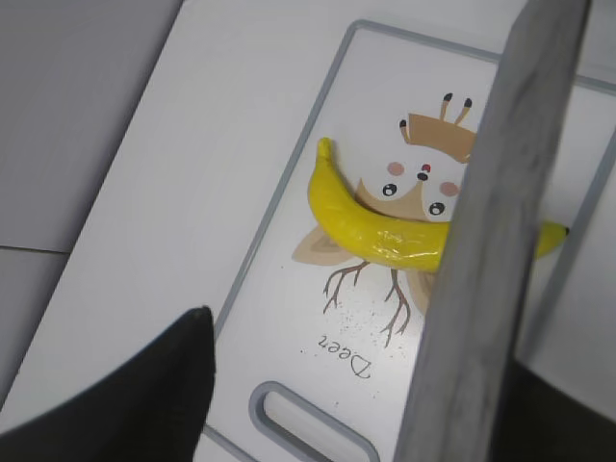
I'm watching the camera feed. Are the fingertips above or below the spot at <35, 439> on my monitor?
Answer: above
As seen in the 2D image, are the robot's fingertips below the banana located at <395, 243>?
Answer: yes
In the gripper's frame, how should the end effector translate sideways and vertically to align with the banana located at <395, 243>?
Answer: right: 55 millimetres, down: 59 millimetres
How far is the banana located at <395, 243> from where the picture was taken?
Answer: 326 millimetres
